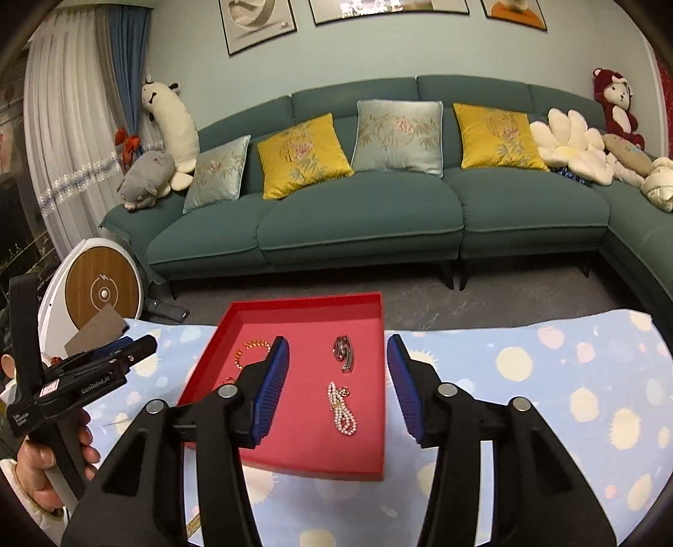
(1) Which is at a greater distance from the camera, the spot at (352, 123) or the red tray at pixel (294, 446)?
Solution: The farther one is the spot at (352, 123).
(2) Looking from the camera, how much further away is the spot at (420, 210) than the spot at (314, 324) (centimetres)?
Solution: Around 37.2 centimeters, I think.
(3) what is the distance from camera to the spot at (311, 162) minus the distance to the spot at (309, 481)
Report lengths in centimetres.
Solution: The spot at (311, 162) is farther by 89.1 centimeters.
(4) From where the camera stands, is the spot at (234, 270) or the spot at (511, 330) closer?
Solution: The spot at (511, 330), by the look of it.
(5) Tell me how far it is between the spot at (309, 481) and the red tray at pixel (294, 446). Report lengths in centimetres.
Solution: Looks like 4.7 centimeters.
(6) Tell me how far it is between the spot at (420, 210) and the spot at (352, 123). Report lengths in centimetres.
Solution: Just about 73.1 centimeters.
